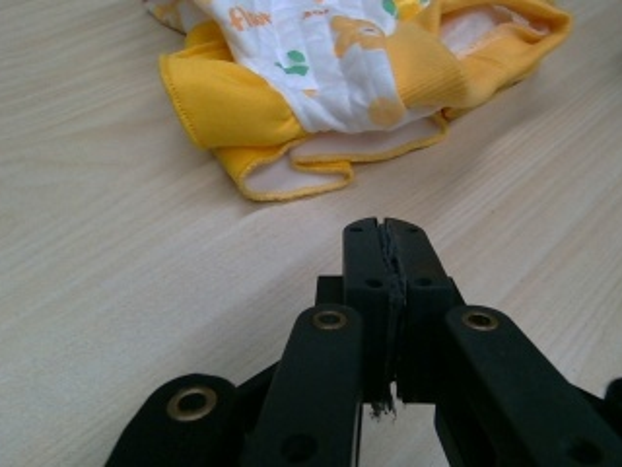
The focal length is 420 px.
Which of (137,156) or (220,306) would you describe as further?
(137,156)

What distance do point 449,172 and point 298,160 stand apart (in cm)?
6.7

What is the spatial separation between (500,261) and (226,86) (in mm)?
120

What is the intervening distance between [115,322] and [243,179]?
0.063 metres

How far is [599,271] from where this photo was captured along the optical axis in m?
0.162

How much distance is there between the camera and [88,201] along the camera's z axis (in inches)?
6.09

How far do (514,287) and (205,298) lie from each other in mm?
112

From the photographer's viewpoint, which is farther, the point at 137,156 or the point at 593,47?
the point at 593,47

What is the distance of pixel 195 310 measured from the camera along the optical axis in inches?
5.45

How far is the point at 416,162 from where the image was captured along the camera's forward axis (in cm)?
18.1

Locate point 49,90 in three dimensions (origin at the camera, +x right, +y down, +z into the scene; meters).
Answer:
(-0.105, -0.058, 0.178)

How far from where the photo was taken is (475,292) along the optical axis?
5.96 inches

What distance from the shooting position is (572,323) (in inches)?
5.85

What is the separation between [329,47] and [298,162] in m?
0.046

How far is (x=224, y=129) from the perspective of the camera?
14.8 centimetres

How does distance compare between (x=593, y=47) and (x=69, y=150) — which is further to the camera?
(x=593, y=47)

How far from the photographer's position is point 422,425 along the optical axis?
126 millimetres

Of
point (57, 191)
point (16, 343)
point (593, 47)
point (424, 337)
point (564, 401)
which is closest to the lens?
point (564, 401)

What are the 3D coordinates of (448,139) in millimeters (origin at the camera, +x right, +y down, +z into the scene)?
(63, -44, 191)

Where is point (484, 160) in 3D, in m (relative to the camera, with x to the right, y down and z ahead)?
(0.079, -0.033, 0.186)

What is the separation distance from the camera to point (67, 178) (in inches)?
6.25

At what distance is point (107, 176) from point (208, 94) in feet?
0.168

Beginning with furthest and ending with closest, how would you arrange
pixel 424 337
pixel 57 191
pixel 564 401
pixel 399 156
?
pixel 399 156 > pixel 57 191 > pixel 424 337 > pixel 564 401
